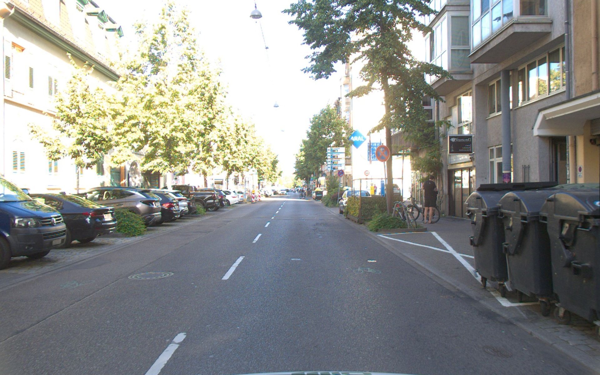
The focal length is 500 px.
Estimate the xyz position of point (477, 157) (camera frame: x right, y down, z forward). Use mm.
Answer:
(7178, -1070, 20975)

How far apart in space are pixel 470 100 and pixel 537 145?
5821mm

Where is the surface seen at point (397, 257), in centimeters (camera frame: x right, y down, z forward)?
(211, 159, 1145)

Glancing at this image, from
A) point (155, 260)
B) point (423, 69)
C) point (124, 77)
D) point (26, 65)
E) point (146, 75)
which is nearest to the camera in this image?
point (155, 260)

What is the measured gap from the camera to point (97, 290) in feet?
25.9

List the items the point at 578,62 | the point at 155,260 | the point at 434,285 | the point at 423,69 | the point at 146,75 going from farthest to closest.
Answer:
the point at 146,75
the point at 423,69
the point at 578,62
the point at 155,260
the point at 434,285

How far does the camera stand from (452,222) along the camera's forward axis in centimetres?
2152

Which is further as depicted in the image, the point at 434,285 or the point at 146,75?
the point at 146,75

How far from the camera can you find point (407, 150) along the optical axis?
26117 millimetres

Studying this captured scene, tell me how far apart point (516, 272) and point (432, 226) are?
12546mm

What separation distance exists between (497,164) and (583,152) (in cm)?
733

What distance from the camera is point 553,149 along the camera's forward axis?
1657 cm

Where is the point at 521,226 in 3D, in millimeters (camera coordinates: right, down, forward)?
(2688, 501, 6257)

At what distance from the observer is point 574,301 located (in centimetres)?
534

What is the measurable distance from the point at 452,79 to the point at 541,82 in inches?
189

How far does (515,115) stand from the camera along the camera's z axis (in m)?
18.4

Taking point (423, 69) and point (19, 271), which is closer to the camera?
point (19, 271)

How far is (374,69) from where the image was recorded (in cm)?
1628

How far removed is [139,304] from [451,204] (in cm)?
2070

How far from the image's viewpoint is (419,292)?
7615 millimetres

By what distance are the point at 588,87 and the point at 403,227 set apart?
7119mm

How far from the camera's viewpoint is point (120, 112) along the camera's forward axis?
28153 millimetres

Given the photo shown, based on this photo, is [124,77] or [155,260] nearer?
[155,260]
